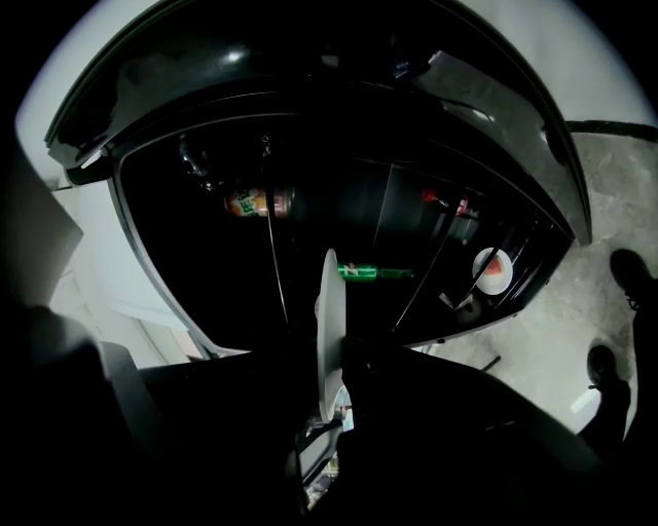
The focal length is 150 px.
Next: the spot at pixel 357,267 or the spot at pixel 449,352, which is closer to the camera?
spot at pixel 357,267

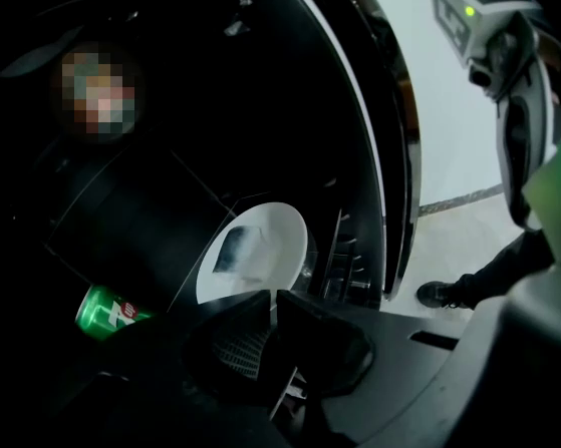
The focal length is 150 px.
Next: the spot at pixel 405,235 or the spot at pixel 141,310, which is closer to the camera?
spot at pixel 141,310

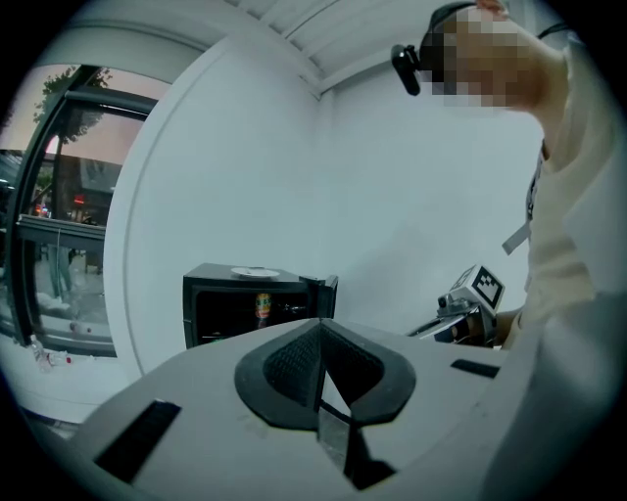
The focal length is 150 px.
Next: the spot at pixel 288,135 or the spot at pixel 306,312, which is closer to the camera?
spot at pixel 306,312

